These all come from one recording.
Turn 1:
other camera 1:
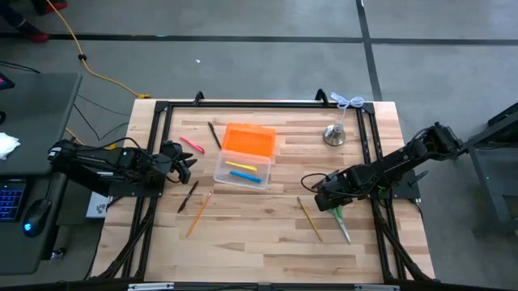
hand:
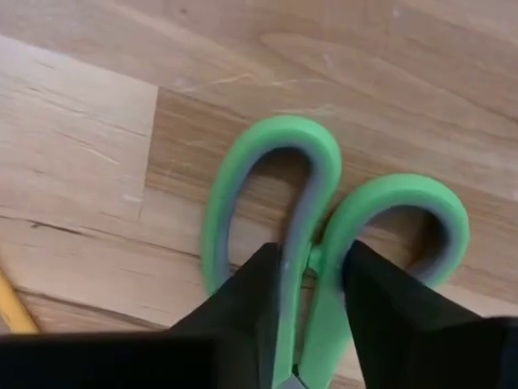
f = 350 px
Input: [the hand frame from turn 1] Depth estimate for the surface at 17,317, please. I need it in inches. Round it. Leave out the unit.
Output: 5
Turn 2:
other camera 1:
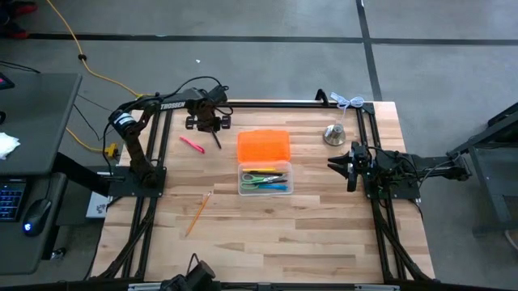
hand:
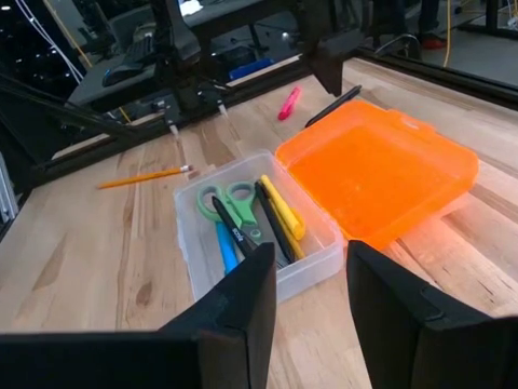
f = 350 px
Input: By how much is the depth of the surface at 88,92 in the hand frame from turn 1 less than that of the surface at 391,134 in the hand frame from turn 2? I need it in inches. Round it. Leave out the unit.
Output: 12
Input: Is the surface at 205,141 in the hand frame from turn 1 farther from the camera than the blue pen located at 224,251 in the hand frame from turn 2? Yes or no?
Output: No
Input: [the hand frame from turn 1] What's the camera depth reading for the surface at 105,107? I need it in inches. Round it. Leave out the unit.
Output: 4
